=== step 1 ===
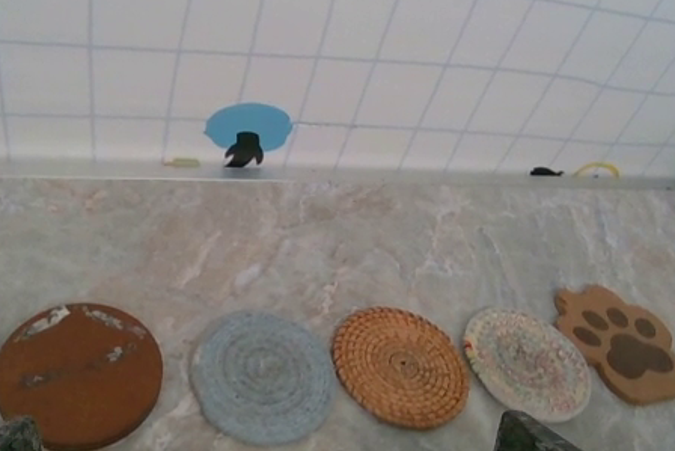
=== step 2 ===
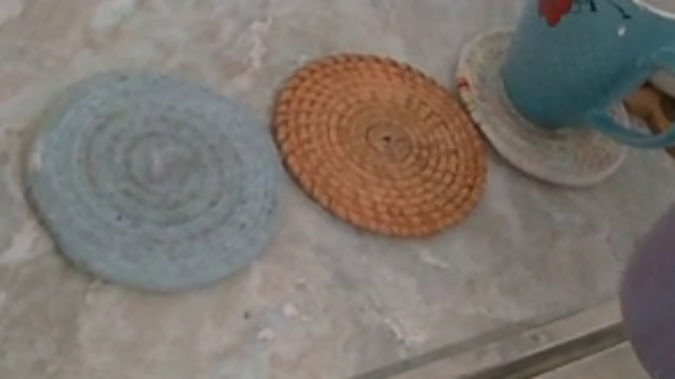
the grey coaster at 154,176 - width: 10.3 centimetres
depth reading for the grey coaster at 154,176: 37.2 centimetres
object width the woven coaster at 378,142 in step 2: 10.9 centimetres
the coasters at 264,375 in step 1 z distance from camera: 42.1 centimetres
